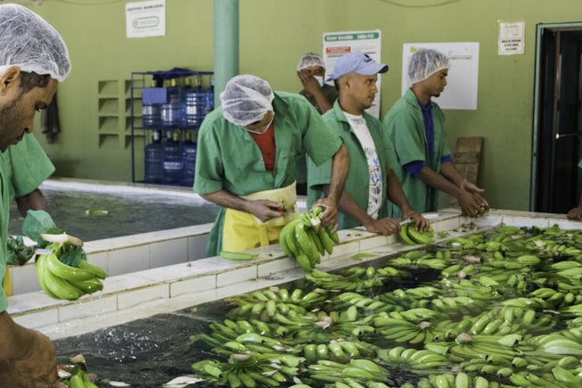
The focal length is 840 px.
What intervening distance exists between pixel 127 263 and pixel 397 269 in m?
1.76

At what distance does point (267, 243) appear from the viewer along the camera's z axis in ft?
16.8

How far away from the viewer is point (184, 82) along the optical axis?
41.3ft

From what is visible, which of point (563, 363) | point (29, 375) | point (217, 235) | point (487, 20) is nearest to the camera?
point (29, 375)

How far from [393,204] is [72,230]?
2.83 m

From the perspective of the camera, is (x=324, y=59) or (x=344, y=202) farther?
(x=324, y=59)

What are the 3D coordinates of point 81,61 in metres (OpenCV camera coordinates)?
(-3.56, -2.26, 14.18)

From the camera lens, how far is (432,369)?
10.0 ft

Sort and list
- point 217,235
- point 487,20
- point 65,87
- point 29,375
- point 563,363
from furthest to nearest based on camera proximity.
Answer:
point 65,87 > point 487,20 > point 217,235 > point 563,363 > point 29,375

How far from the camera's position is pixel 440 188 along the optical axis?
6.45 metres

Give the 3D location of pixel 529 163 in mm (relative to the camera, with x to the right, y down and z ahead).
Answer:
(2787, -351, 10101)

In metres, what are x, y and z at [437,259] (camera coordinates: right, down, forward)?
(0.85, 0.38, 4.99)

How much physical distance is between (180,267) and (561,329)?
1880 mm

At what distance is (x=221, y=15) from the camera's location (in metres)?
9.60

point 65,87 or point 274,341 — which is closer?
point 274,341

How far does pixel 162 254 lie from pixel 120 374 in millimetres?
2839

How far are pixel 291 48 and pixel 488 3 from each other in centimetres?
281

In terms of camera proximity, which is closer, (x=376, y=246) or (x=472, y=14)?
(x=376, y=246)

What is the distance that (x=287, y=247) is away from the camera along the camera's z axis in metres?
4.64

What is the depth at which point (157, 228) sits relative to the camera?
7394mm

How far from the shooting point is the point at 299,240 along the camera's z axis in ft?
14.9

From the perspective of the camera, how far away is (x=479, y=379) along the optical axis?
115 inches

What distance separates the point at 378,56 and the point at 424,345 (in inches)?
314
